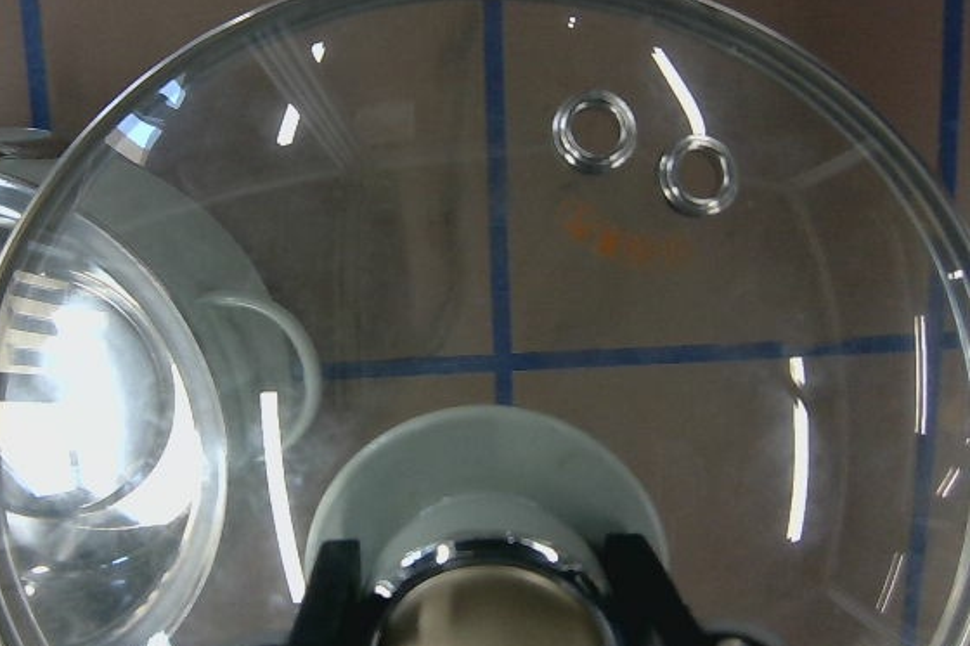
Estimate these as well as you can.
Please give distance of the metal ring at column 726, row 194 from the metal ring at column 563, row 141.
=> 49mm
